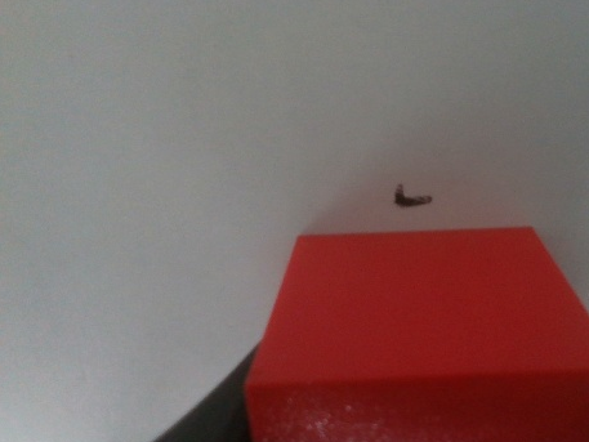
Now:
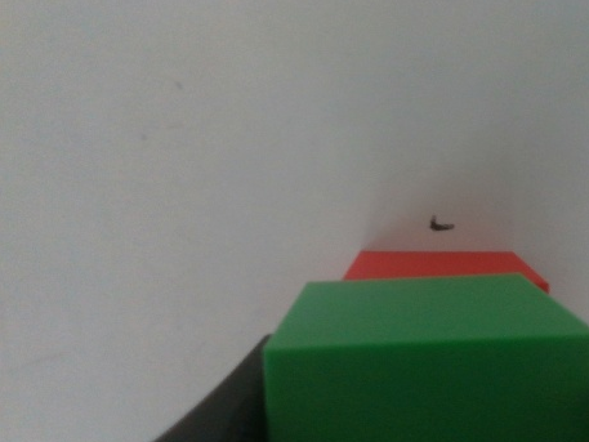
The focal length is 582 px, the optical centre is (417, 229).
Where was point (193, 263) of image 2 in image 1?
[37, 275]
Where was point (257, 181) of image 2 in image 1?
[107, 144]
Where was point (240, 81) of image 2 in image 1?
out of view
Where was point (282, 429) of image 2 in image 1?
on the gripper
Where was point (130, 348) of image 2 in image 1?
out of view
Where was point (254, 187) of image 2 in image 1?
[105, 155]
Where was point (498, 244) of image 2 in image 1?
[502, 218]
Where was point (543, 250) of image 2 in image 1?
[570, 223]
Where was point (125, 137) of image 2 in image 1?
out of view
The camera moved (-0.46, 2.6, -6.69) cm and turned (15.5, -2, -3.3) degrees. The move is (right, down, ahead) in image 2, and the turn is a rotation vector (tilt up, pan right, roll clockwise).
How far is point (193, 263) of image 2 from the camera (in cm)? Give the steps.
In image 1: (37, 275)
Lens distortion: small
With the camera's turn undone = (37, 275) rotated by (-15.5, 2, 3.3) degrees = (39, 415)
Shift in x = 39 - 193 = -154 px
Pixels from centre = 39 - 417 = -378 px
Depth = (focal length · move right - pixels from centre · move ahead) / shift = (582 · (-0.46) - (-378) · (-6.69)) / (-154) = (-267.72 - 2528.82) / (-154) = -2796.54 / (-154) = 18.2 cm
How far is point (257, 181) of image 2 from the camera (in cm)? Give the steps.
In image 1: (107, 144)
Lens distortion: small
With the camera's turn undone = (107, 144) rotated by (-15.5, 2, 3.3) degrees = (135, 286)
Shift in x = 135 - 257 = -122 px
Pixels from centre = 135 - 417 = -282 px
Depth = (focal length · move right - pixels from centre · move ahead) / shift = (582 · (-0.46) - (-282) · (-6.69)) / (-122) = (-267.72 - 1886.58) / (-122) = -2154.3 / (-122) = 17.7 cm
